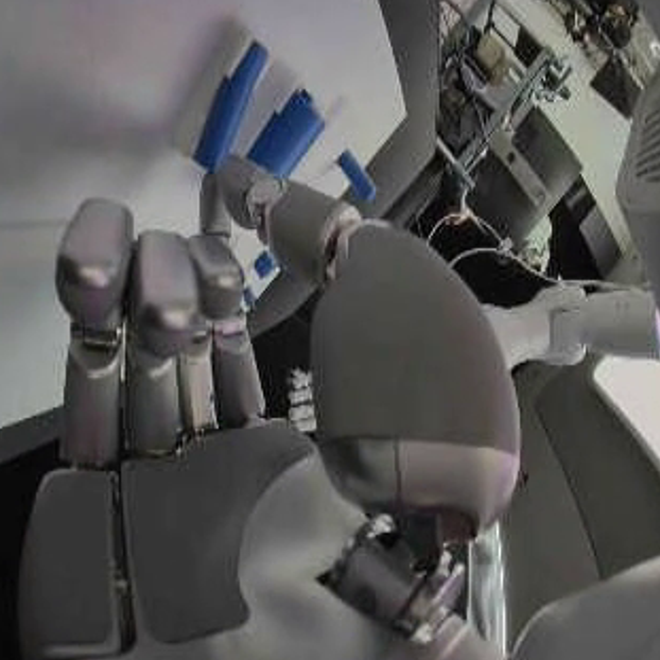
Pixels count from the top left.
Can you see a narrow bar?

Yes.

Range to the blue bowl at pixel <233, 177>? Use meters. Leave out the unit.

Can't see any blue bowl.

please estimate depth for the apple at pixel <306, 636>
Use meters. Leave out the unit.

Not visible.

